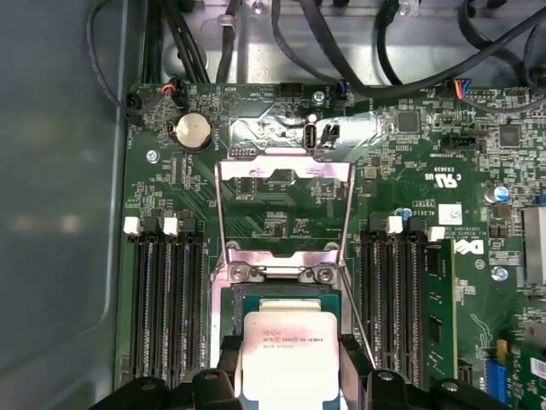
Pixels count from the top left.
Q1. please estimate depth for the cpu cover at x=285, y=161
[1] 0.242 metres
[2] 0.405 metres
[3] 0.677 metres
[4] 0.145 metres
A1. 4

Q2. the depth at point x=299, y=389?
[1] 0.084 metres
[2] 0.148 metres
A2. 2

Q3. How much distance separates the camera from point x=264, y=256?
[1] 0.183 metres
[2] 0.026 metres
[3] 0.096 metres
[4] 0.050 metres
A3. 1

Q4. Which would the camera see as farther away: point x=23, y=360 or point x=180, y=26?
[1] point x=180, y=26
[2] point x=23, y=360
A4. 1

